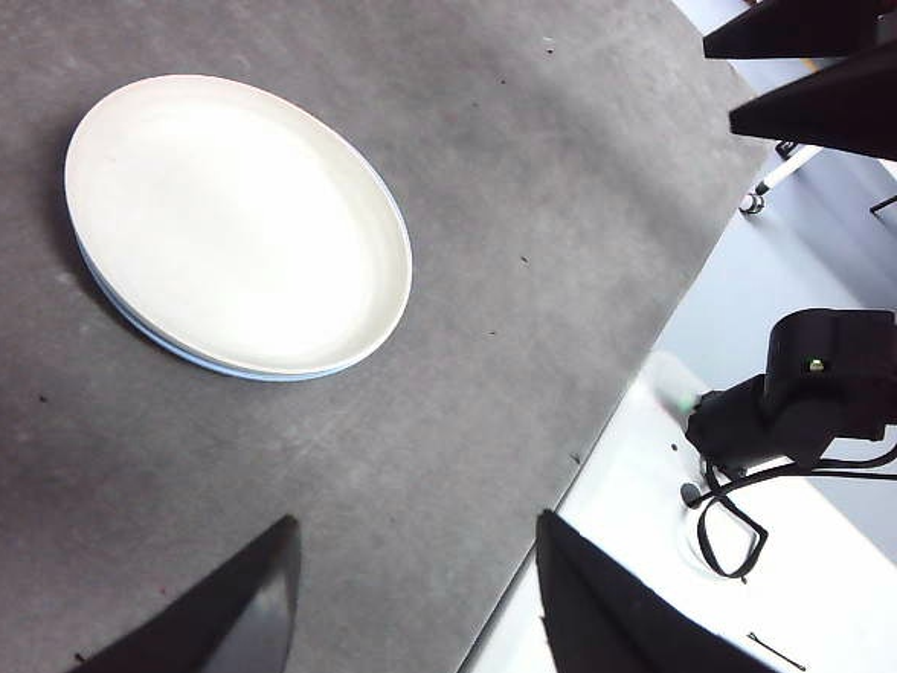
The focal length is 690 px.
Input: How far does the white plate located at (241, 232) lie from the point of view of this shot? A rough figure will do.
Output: around 42 centimetres
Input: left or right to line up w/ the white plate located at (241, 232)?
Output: left
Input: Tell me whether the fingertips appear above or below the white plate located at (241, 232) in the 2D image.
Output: below
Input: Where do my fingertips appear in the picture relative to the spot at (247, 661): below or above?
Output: above
